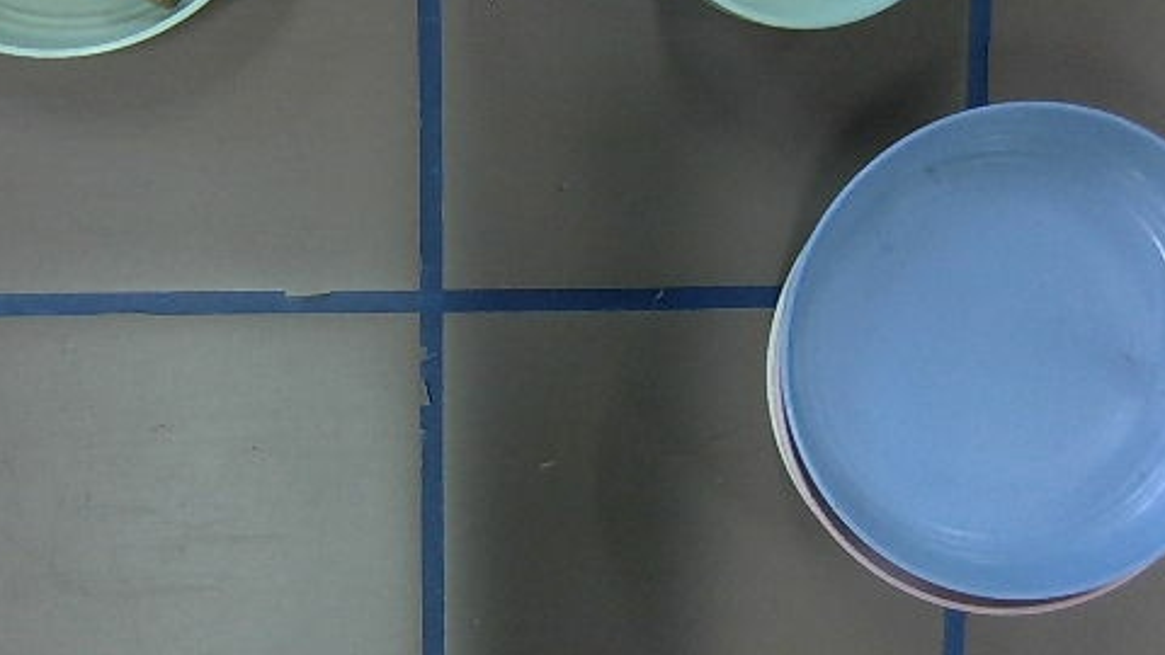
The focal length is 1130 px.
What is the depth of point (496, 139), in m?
0.493
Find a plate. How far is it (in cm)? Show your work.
Pixel: (1013, 304)
Opposite edges: (1012, 105), (1012, 597)
Span in the image = 597 − 105 = 492 px
Actual span ≈ 21.1 cm
Depth = focal length × actual span ÷ span in the image = 1130 × 21.1 ÷ 492 = 48.5 cm
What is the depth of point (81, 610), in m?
0.504
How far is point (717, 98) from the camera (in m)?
0.495
